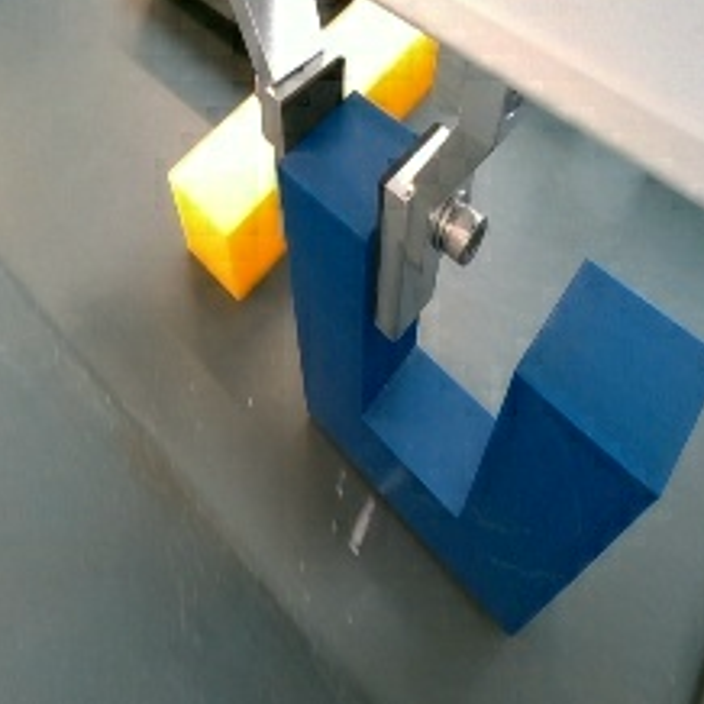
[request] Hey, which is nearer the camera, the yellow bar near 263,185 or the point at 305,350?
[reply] the point at 305,350
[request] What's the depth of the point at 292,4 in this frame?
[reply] 12.2 cm
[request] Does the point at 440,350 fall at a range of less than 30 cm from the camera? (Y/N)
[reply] Y
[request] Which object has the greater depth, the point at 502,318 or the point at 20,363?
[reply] the point at 502,318
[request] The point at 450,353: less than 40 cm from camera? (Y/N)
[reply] Y
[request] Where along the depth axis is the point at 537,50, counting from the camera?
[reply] 7.0 cm
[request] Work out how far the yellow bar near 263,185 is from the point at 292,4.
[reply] 9.3 cm
